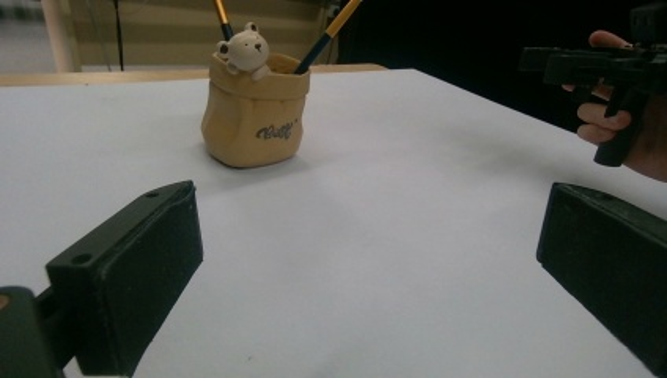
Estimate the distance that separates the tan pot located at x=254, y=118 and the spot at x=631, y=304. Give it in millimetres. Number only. 234
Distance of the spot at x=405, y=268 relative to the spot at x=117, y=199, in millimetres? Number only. 190
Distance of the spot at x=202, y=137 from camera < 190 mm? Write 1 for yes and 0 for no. 0
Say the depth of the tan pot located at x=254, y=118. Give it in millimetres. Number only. 255
